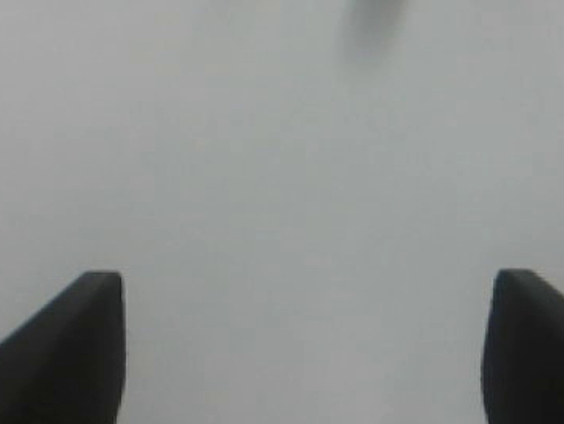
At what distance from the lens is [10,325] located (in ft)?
1.166

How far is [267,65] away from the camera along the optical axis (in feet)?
1.388

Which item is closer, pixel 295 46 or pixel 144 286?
pixel 144 286

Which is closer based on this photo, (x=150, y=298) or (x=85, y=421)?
(x=85, y=421)

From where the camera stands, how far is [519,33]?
1.440ft

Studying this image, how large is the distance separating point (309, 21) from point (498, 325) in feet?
1.136

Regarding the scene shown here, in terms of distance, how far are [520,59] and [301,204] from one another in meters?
0.155

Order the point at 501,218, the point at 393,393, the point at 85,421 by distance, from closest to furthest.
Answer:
the point at 85,421
the point at 393,393
the point at 501,218

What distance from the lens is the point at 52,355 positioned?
0.092 m

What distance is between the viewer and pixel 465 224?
382mm

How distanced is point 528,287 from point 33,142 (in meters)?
0.330

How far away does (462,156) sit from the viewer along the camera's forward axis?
40.0cm

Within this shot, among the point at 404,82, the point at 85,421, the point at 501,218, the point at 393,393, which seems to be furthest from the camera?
the point at 404,82

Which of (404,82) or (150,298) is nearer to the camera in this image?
(150,298)

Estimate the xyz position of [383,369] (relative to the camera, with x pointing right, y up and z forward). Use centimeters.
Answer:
(4.4, -6.7, 34.9)

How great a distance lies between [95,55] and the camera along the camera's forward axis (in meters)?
0.423

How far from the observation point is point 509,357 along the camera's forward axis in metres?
0.111

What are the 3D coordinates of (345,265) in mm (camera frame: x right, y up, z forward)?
(30, -25, 371)

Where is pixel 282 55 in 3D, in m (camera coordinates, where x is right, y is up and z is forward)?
(0.000, 0.086, 0.427)

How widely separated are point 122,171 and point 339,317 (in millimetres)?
128

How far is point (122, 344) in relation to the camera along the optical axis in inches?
4.75

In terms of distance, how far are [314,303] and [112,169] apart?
12.0 cm

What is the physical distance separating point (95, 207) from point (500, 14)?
0.251 m
